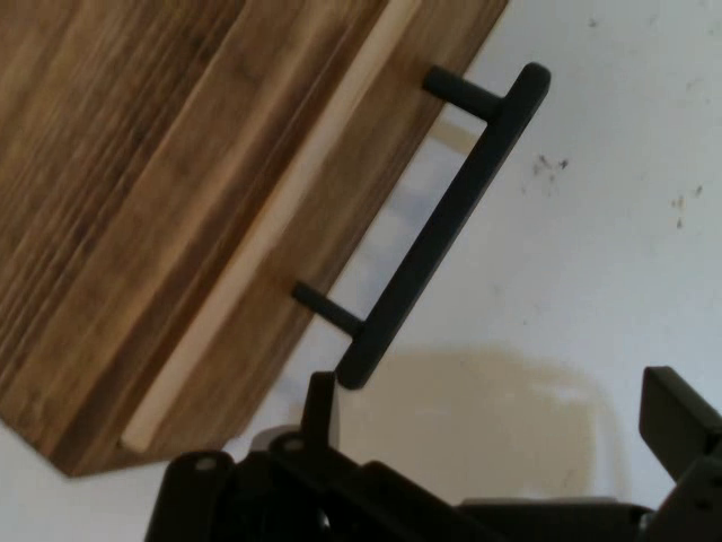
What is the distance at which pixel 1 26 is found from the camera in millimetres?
332

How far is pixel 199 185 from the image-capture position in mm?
290

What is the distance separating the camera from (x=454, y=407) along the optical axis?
0.381 meters

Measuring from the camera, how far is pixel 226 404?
14.05 inches

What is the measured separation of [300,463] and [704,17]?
14.90 inches

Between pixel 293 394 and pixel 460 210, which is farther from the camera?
pixel 293 394

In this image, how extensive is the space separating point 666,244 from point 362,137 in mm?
177

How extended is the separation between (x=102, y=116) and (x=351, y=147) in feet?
0.368

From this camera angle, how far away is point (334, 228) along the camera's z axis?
1.156 feet

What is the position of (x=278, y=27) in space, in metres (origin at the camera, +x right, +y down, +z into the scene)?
(-0.036, -0.103, 0.293)

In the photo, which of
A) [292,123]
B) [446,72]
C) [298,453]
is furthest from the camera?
[446,72]

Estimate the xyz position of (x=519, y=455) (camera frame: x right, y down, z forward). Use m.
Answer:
(0.085, 0.100, 0.368)

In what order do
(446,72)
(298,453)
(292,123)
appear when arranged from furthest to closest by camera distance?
1. (446,72)
2. (292,123)
3. (298,453)

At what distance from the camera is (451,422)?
0.380 metres

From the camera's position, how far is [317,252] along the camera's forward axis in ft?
1.146

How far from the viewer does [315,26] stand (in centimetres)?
28.9

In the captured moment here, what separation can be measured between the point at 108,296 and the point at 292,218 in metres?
0.084

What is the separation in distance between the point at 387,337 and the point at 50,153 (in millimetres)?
176

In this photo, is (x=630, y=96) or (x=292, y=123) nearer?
(x=292, y=123)

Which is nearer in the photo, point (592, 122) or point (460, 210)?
point (460, 210)

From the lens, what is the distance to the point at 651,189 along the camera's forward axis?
0.377 metres

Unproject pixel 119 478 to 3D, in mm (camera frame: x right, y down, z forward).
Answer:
(-149, 128, 423)

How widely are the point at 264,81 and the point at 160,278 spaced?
9.4 cm
